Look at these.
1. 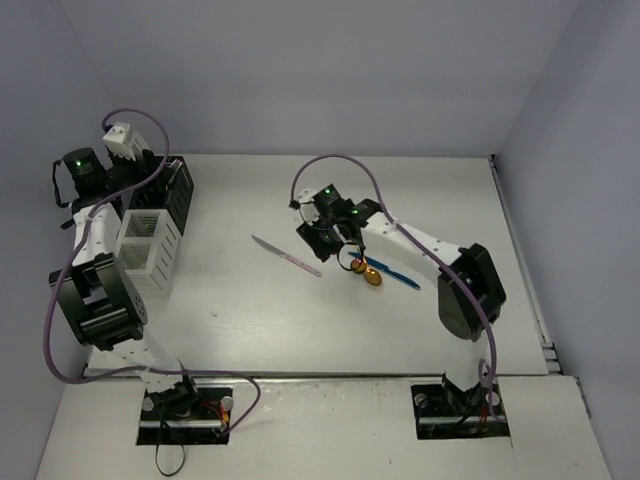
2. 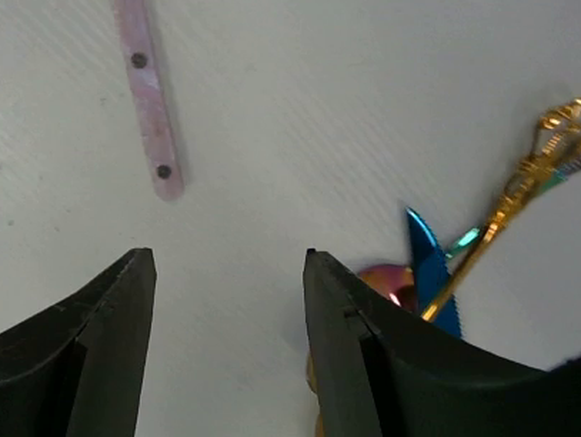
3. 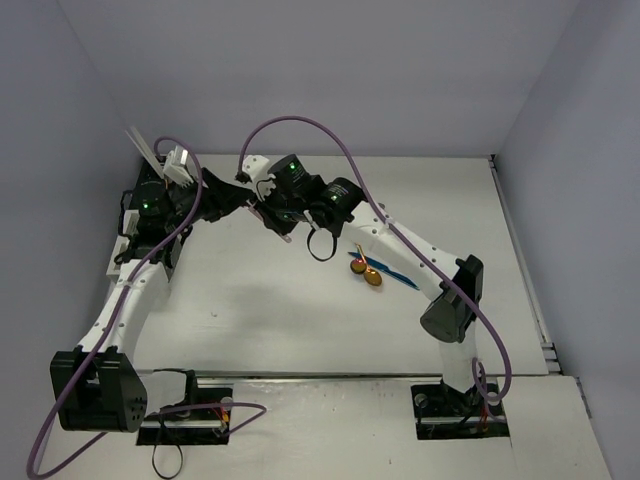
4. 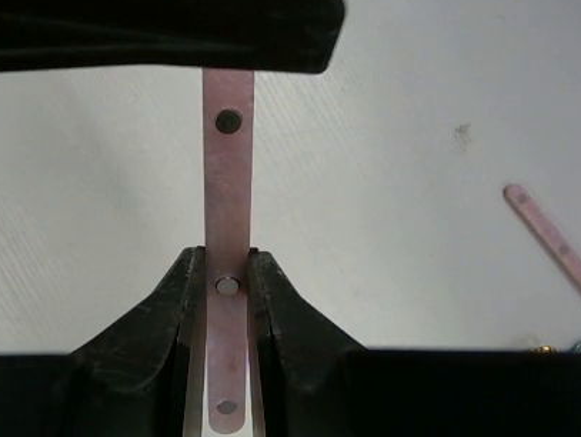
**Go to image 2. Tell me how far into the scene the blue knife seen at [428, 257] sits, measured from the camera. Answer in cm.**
26.0

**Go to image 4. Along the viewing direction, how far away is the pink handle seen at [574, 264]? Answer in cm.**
42.1

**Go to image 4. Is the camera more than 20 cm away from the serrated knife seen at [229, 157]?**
no

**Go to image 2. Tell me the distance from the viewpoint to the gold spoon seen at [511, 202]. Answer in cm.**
25.4

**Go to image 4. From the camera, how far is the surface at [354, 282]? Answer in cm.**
40.2

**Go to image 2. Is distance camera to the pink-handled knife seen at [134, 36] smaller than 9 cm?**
no

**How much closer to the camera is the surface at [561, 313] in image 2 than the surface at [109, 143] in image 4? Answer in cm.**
8.6

